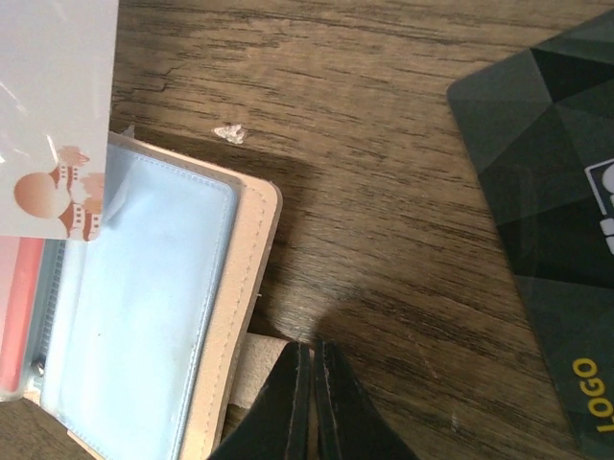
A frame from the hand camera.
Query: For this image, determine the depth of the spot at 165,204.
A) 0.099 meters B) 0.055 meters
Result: A
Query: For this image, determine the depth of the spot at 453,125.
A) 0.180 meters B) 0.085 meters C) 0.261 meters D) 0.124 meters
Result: B
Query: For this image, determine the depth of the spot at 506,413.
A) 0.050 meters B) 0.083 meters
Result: B
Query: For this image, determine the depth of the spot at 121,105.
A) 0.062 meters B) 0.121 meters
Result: B
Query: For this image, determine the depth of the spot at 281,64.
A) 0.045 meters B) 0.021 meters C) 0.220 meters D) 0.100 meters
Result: D
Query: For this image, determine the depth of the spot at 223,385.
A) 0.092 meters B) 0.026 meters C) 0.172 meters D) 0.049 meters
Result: A
